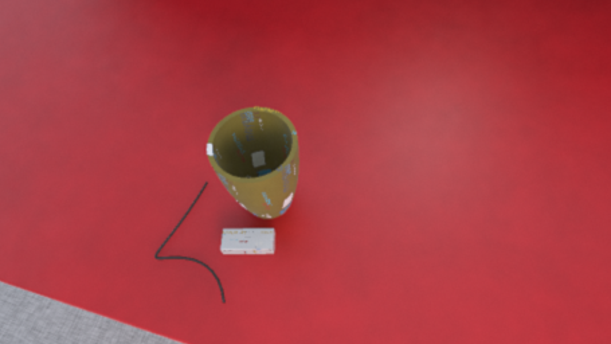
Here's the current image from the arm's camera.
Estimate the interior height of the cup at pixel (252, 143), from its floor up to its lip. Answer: approximately 11.6 centimetres
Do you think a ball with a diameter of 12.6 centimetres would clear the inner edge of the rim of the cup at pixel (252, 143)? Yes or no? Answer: no
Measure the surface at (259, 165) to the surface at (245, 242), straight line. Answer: approximately 9.4 centimetres
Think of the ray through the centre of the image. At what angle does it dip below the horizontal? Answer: approximately 59 degrees
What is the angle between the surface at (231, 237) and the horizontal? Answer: approximately 0 degrees
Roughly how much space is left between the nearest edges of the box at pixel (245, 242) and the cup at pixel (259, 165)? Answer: approximately 1.4 centimetres
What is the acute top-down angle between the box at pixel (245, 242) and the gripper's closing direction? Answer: approximately 1 degree
